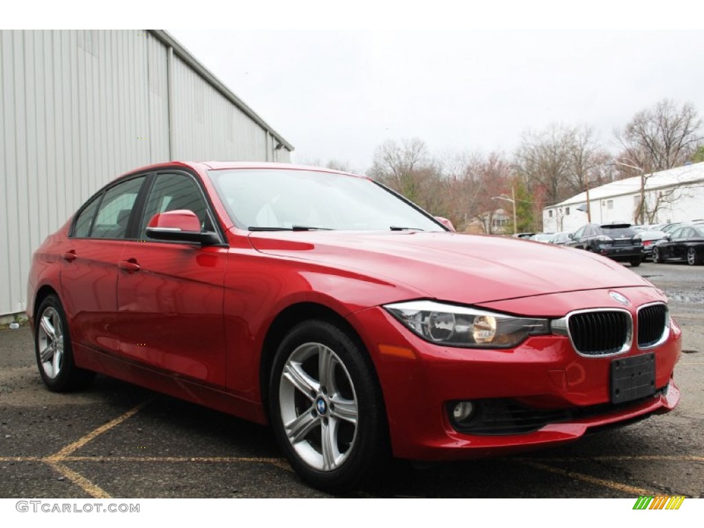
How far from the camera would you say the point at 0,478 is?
3.06 meters

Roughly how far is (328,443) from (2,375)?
13.1ft

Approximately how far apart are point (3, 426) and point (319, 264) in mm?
2463

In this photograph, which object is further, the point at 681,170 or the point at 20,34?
the point at 681,170

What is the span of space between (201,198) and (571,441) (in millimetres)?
2337

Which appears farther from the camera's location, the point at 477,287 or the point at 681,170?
the point at 681,170

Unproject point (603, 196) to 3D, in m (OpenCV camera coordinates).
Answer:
(23.49, -6.27, 61.78)

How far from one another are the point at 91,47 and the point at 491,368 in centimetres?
1068

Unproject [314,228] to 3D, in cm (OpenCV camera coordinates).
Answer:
(-20, -19, 357)

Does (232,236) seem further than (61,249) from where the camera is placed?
No

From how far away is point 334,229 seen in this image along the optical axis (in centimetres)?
359

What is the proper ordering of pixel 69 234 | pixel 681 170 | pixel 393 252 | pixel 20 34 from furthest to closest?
1. pixel 681 170
2. pixel 20 34
3. pixel 69 234
4. pixel 393 252

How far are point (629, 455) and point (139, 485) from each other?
2301 mm

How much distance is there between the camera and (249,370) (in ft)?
10.2

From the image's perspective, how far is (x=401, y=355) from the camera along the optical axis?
8.00 feet

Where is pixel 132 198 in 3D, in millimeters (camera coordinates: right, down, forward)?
(-1471, -440, 4426)

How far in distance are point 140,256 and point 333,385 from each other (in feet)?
5.74

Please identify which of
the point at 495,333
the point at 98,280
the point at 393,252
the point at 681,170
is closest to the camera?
the point at 495,333

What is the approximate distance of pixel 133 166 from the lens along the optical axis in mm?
12594

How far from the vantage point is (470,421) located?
2.48m

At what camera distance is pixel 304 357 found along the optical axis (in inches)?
112

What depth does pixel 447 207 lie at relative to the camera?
6100 centimetres

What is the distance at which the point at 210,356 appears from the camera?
3326 mm
